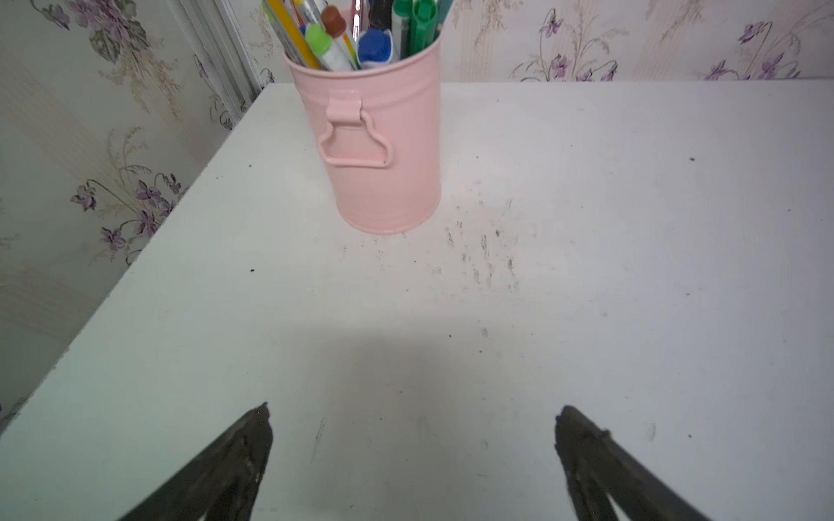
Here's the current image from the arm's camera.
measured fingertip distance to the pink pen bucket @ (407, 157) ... 14.3cm
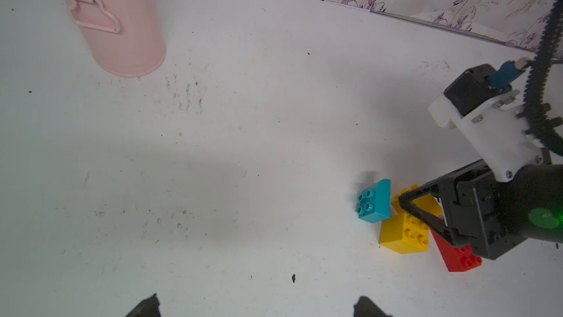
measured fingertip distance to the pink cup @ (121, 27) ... 29.0cm
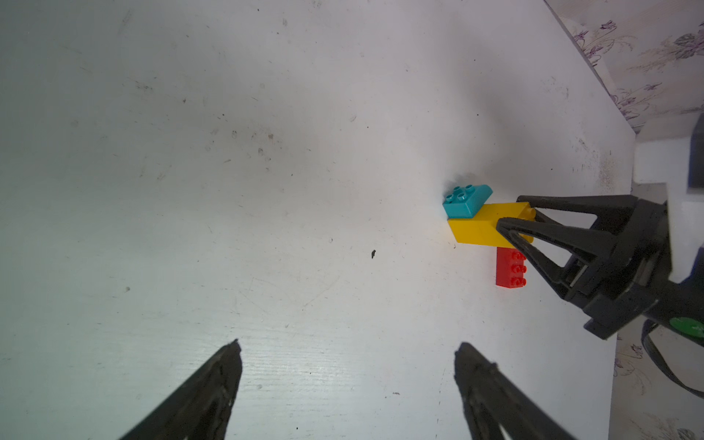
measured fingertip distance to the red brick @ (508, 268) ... 32.2cm
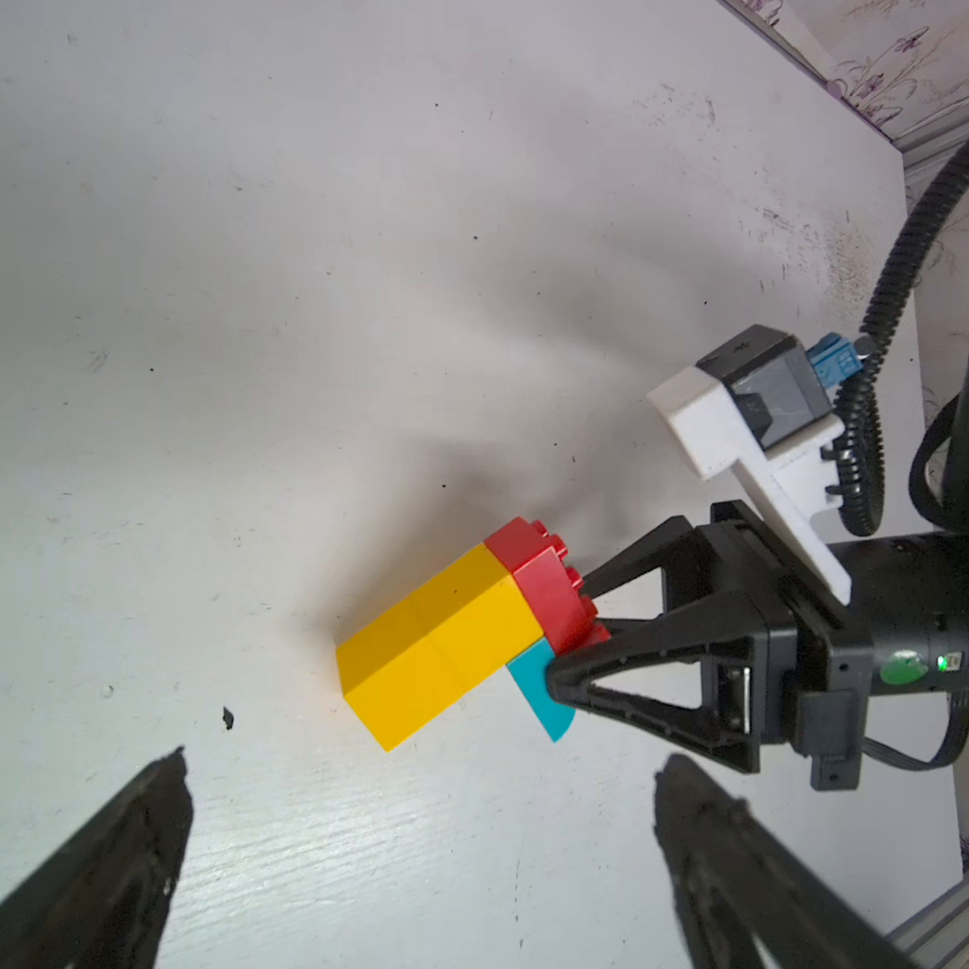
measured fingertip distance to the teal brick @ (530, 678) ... 15.1cm
